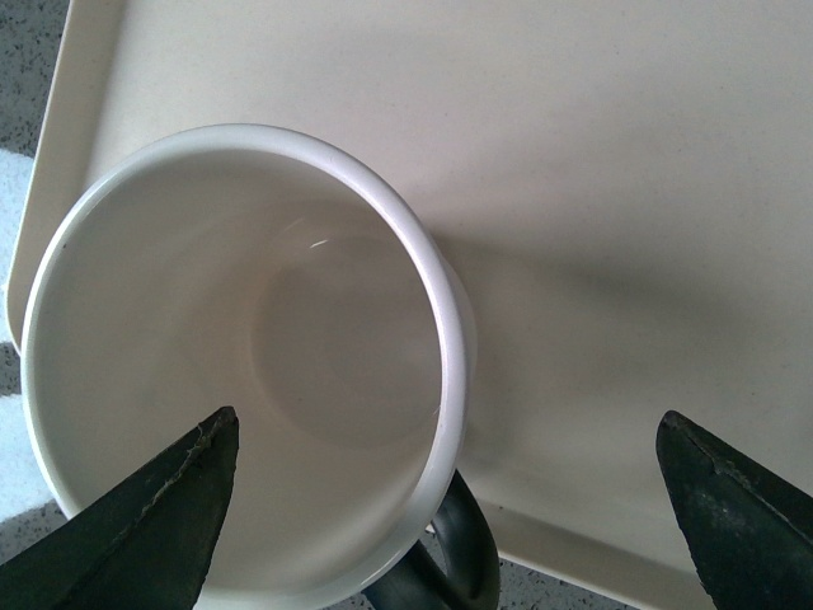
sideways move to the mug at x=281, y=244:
0.052 m left
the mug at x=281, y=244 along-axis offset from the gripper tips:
0.089 m
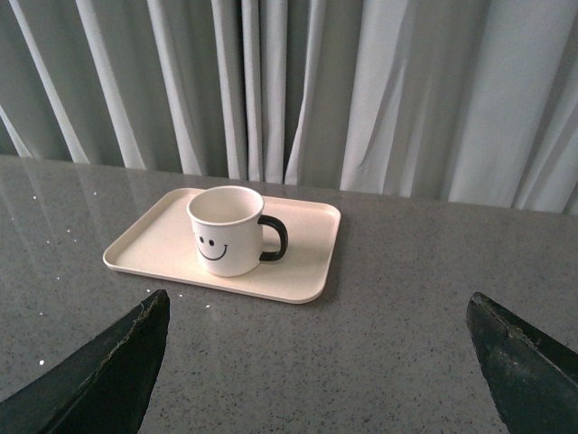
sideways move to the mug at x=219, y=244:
0.091 m left
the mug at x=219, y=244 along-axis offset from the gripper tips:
0.280 m
